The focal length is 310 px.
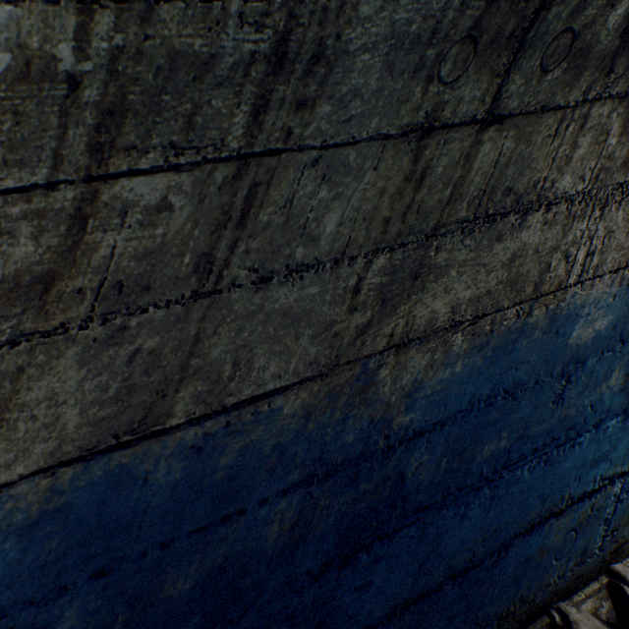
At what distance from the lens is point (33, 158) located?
58 centimetres

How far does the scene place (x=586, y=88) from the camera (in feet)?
3.10

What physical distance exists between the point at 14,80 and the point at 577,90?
4.54 ft

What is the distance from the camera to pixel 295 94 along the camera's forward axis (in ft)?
2.27

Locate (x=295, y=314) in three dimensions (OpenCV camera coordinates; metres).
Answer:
(-0.05, 0.00, 0.78)

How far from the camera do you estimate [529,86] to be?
88 cm

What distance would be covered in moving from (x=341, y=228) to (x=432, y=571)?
3.55 feet

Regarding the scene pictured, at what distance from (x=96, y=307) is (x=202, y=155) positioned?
0.39 metres

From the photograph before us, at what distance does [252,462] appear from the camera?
2.58ft

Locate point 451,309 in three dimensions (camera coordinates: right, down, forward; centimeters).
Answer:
(40, -2, 91)

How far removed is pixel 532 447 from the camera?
1.06 meters

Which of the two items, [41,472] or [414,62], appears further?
[414,62]

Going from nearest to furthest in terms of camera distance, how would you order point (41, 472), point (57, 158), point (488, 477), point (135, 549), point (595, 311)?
point (57, 158) → point (41, 472) → point (135, 549) → point (488, 477) → point (595, 311)

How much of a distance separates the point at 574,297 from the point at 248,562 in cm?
127

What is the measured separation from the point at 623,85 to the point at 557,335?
81 cm

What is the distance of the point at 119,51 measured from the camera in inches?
22.5

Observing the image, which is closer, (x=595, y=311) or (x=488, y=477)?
(x=488, y=477)

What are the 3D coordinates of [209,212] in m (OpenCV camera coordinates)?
(-0.23, -0.23, 0.70)

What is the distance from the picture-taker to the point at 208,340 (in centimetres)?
73

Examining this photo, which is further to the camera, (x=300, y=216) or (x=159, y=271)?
(x=300, y=216)

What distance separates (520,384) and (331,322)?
0.68 m

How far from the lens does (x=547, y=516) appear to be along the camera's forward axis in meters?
1.11

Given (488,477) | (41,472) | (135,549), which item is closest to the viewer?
(41,472)
